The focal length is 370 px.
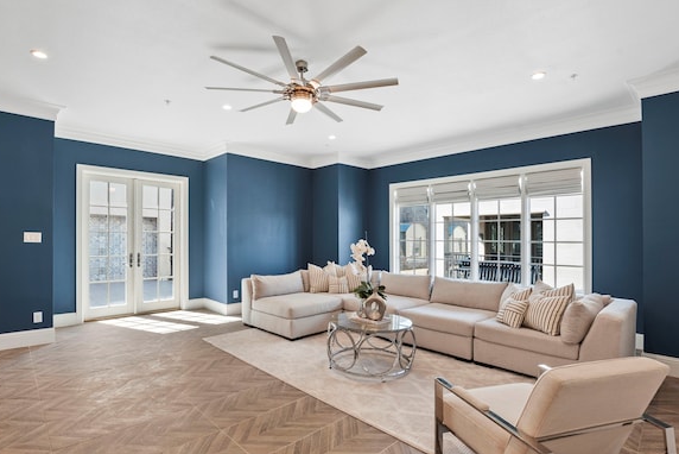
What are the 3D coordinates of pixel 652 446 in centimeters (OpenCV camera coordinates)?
(204, 144, 246)

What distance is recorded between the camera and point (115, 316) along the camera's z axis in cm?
587

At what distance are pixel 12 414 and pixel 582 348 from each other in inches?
189

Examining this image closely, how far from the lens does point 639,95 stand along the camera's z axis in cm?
401

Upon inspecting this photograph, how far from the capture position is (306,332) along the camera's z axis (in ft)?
16.2

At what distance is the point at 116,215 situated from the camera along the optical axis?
19.5 ft

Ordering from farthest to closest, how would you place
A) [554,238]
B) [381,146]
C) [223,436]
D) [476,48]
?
[381,146]
[554,238]
[476,48]
[223,436]

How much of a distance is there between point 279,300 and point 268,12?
3.63 metres

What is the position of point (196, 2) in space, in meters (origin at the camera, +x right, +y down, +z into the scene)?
(-0.98, -1.53, 2.50)

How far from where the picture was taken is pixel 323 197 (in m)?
7.47

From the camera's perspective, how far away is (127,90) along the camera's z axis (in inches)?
155

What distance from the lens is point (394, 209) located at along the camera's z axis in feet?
23.8

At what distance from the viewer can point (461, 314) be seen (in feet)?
14.4

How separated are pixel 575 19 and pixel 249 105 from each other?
3294 mm

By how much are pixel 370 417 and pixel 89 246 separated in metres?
5.22

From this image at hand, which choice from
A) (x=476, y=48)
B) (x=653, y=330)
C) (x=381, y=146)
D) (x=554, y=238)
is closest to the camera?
(x=476, y=48)

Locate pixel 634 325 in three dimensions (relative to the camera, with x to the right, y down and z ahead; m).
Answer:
(2.88, 0.96, 3.70)

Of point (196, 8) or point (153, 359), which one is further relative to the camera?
point (153, 359)

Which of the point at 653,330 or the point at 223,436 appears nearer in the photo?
the point at 223,436

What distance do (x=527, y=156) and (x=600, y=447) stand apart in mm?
4595

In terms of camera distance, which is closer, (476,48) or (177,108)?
(476,48)

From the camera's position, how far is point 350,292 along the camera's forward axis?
5.83 metres

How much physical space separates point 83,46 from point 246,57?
4.43 ft
